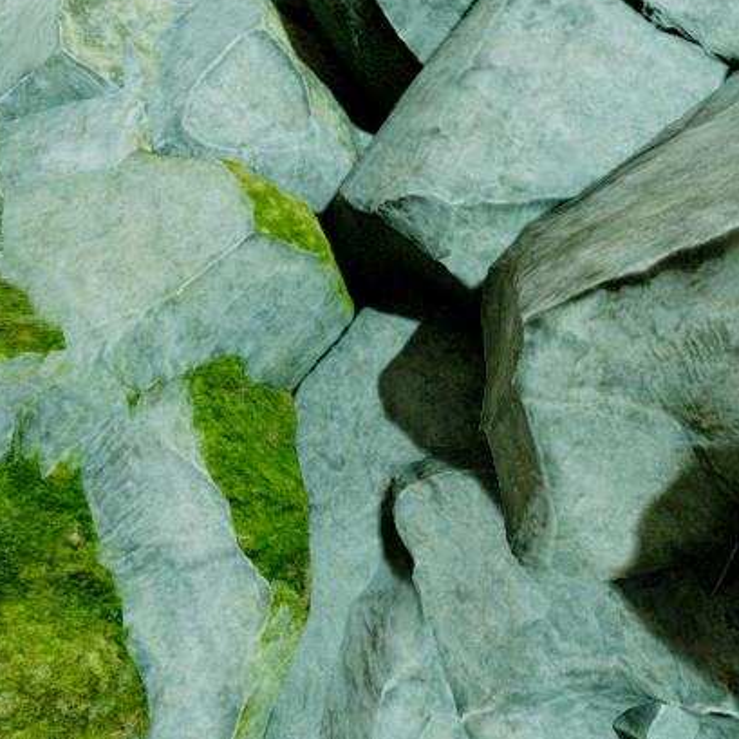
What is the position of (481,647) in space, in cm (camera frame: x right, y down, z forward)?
(49, 116, 262)

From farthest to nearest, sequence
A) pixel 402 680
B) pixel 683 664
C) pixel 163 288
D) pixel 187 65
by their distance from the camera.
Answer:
pixel 187 65 > pixel 163 288 > pixel 402 680 > pixel 683 664

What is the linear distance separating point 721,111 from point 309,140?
2744 millimetres

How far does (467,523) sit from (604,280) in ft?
4.70

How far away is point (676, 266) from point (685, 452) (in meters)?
0.66

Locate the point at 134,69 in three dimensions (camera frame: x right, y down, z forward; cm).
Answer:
(-166, -216, 403)

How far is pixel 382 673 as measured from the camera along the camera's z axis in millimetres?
2917

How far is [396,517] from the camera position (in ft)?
10.5

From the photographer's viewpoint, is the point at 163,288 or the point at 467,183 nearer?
the point at 467,183

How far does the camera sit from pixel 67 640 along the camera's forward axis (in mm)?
3299

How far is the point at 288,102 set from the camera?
406cm

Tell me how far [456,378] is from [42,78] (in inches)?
138

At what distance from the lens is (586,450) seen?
2.20 m

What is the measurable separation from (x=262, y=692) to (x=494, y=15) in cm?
384

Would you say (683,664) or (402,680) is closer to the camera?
(683,664)

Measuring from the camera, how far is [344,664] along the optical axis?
325 cm

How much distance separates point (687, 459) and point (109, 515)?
10.3ft

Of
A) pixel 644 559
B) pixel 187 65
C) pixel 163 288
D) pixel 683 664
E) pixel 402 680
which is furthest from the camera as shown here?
pixel 187 65

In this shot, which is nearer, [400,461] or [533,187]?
[533,187]

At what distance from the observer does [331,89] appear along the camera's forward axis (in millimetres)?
4270

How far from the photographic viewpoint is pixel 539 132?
9.23ft

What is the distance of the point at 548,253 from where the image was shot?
249 centimetres

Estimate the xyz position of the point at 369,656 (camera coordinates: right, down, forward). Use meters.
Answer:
(0.02, 1.37, 3.07)
